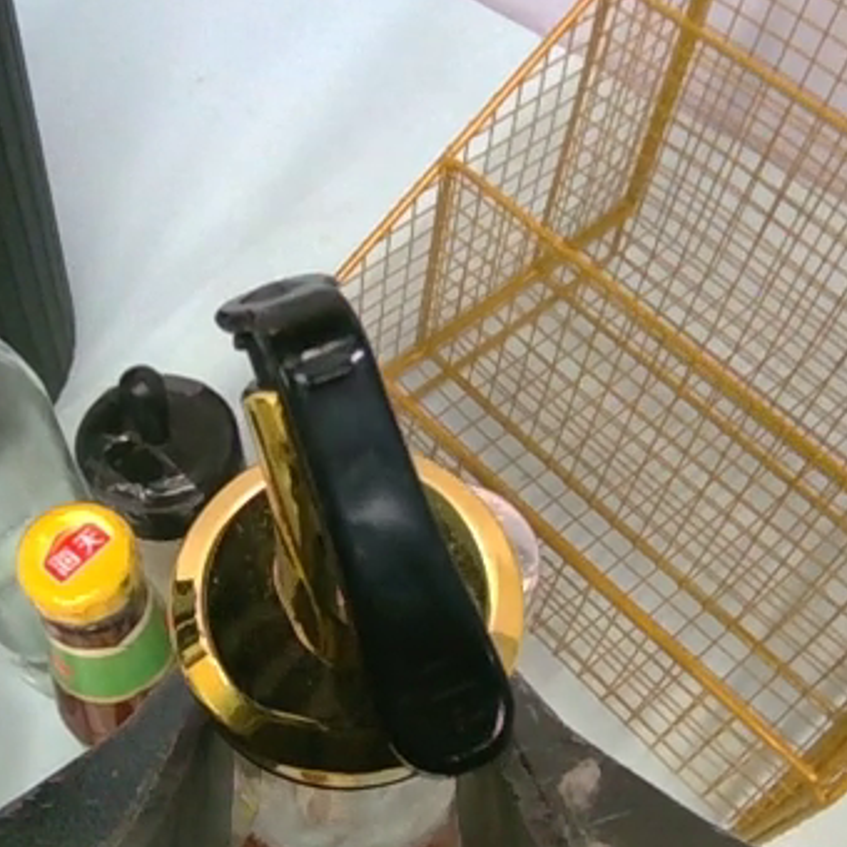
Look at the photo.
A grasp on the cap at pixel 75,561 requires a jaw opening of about 32 mm.
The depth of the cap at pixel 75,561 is 289 mm.
